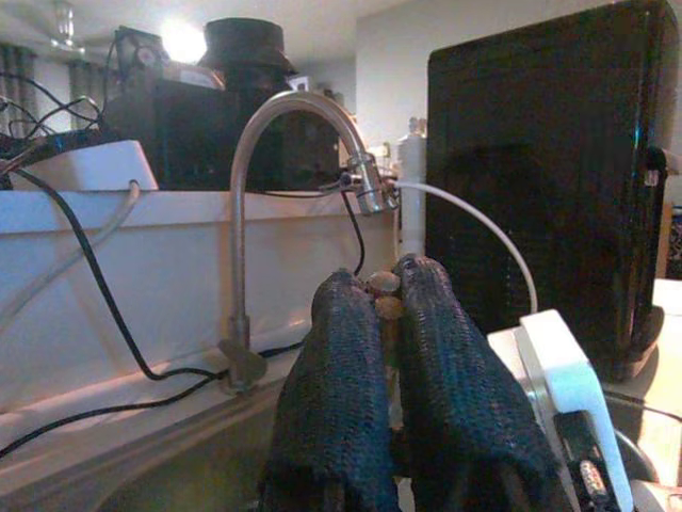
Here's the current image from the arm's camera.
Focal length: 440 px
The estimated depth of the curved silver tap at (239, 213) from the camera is 0.486 m.
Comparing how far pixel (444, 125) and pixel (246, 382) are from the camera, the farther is pixel (444, 125).
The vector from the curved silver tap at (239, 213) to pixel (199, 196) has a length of 0.049 m.
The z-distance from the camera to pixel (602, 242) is 0.519 m.
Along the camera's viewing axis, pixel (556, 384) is 0.103 m out.
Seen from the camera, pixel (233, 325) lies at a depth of 0.510 m.
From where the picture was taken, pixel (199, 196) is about 0.484 m away.
